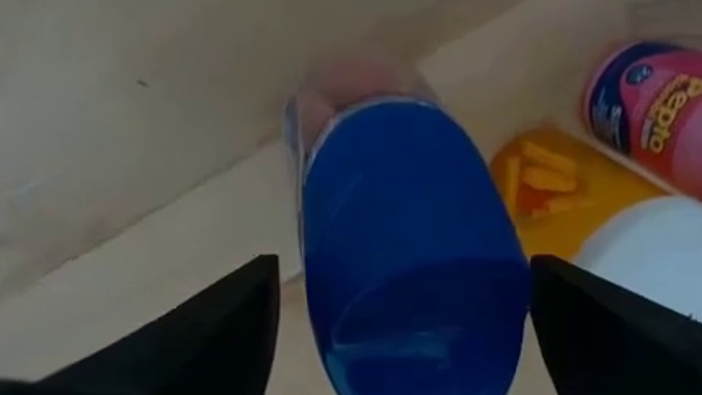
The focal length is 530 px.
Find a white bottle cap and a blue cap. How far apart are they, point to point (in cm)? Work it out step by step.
White bottle cap: pixel (665, 250), depth ≈ 12.4 cm
Blue cap: pixel (415, 260), depth ≈ 8.1 cm
Offset in the image plane ≈ 6.3 cm
Depth offset = 12.4 - 8.1 = 4.3 cm
Total distance = √(offset in the image plane² + depth offset²) = √(6.3² + 4.3²) = 7.6 cm
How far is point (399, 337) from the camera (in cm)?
8.5
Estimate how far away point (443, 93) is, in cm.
16.9
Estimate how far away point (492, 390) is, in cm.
9.1
